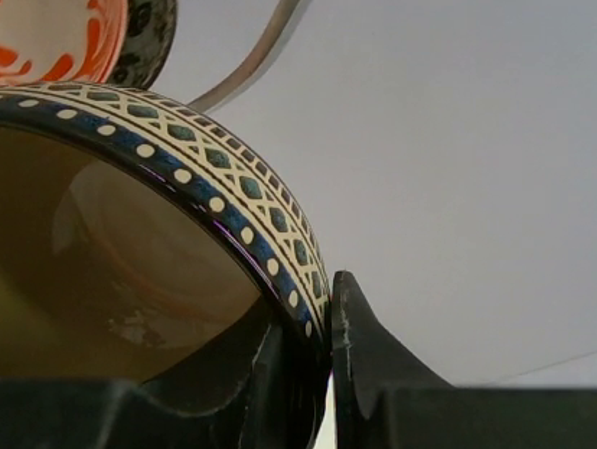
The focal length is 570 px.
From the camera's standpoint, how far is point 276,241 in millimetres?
106

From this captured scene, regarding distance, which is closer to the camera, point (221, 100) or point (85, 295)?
point (85, 295)

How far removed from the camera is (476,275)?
507 millimetres

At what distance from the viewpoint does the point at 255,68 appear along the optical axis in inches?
11.73

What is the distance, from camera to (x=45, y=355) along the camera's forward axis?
165mm

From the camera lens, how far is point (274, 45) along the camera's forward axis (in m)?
0.292

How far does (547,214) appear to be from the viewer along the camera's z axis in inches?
18.17

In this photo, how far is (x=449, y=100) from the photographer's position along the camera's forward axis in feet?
1.359

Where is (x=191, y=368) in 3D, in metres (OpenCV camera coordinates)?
(-0.016, 0.021, 0.085)

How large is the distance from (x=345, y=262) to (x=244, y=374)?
17.02 inches

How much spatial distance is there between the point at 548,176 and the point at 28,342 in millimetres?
399

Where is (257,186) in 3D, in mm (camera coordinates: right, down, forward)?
(-8, -7, 109)

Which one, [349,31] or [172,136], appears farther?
[349,31]

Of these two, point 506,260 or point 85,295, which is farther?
point 506,260

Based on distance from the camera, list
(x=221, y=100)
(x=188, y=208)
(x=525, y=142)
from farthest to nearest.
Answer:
(x=525, y=142)
(x=221, y=100)
(x=188, y=208)

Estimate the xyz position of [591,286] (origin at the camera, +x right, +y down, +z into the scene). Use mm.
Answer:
(271, 57, 501)

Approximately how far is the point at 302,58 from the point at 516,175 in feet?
0.636

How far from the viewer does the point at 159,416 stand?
0.043 meters

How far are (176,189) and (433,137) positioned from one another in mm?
365

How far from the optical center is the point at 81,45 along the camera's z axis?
0.261 m

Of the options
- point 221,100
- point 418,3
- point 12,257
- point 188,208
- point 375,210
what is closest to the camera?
point 188,208

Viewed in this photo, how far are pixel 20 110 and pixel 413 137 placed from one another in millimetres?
366

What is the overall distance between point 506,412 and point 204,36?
0.412 metres
